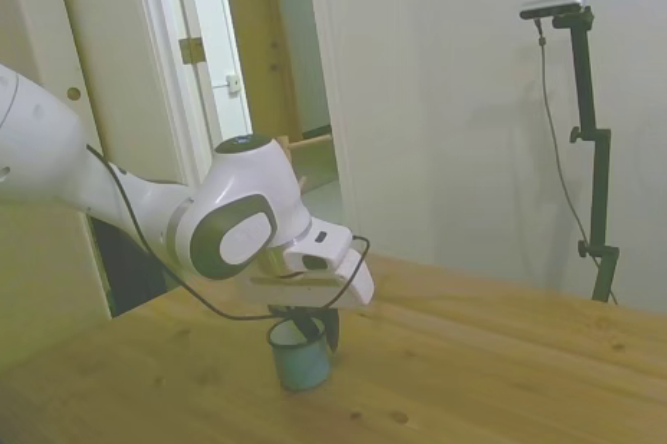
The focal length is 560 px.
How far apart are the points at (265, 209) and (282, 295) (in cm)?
18.6
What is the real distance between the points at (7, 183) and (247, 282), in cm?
38.3
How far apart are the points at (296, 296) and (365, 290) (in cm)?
10.5
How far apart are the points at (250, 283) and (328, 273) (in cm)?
14.0
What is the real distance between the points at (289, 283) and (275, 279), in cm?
2.3
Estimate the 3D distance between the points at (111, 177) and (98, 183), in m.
0.016
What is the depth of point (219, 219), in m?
0.607
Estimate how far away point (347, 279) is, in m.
0.709
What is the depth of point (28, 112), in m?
0.451
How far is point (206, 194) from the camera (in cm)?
62.9
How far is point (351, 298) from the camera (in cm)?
73.4
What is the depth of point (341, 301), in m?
0.743
